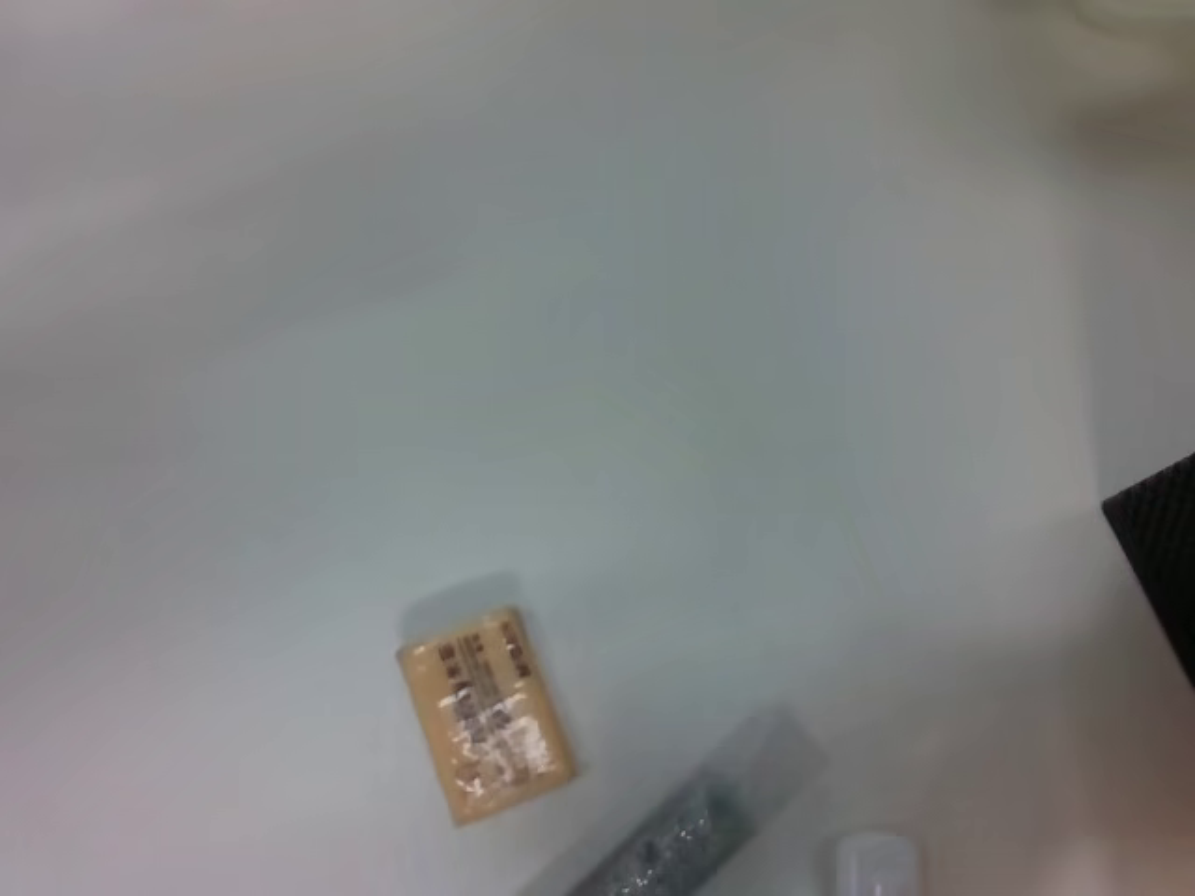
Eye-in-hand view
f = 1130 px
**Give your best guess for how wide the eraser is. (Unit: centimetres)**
2.2

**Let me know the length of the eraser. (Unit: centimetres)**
3.2

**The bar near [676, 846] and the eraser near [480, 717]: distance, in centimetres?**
3.9

